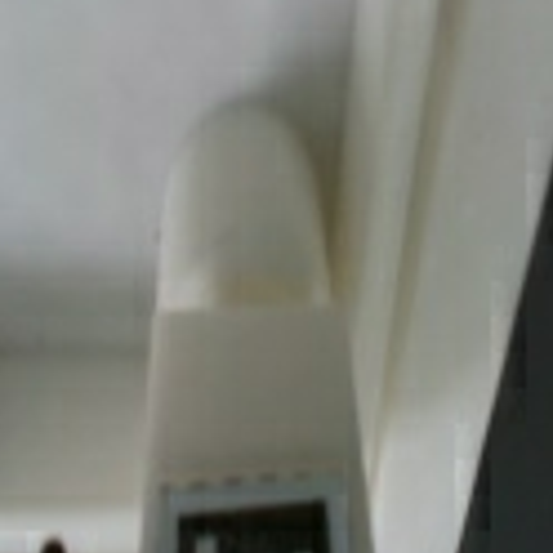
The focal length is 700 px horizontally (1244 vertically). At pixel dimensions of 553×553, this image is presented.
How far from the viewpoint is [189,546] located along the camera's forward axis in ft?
0.302

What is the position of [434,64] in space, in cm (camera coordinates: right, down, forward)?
(2.3, -1.8, 10.3)

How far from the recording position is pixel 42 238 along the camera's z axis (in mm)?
138

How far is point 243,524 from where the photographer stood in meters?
0.093

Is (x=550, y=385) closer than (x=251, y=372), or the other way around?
(x=251, y=372)

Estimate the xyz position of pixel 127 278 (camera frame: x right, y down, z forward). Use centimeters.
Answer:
(-3.0, 0.0, 14.3)

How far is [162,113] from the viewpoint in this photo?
0.430ft

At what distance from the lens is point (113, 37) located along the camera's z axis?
12.5 cm

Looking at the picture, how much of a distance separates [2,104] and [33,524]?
0.042 metres

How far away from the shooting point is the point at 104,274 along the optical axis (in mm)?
143

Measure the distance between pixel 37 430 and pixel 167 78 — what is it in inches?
1.75

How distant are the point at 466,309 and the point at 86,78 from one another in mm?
71

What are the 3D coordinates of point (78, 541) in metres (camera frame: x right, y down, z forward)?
(-0.036, 0.027, 0.132)

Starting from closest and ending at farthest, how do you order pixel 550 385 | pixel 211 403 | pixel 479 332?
1. pixel 211 403
2. pixel 479 332
3. pixel 550 385

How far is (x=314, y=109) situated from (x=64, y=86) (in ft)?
0.148

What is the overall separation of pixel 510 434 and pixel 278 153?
0.087 metres

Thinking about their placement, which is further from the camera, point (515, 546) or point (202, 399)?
point (515, 546)

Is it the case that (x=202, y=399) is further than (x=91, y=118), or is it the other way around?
(x=91, y=118)

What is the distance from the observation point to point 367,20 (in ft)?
0.392

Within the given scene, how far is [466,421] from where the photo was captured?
0.430 feet

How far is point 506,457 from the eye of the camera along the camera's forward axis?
18.2cm

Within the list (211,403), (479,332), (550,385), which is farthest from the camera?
(550,385)
